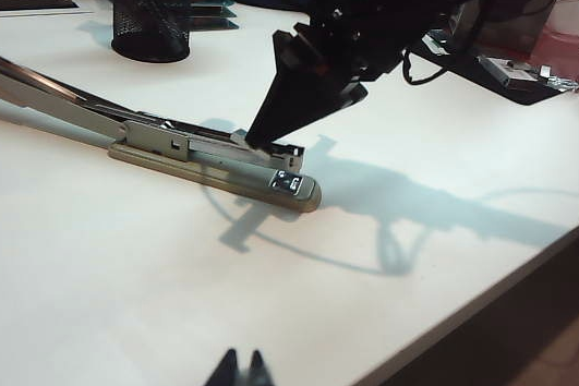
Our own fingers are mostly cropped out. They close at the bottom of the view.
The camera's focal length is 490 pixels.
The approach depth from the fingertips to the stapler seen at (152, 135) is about 267 millimeters.
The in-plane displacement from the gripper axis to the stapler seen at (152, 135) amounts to 96 millimeters left and 76 millimeters down.
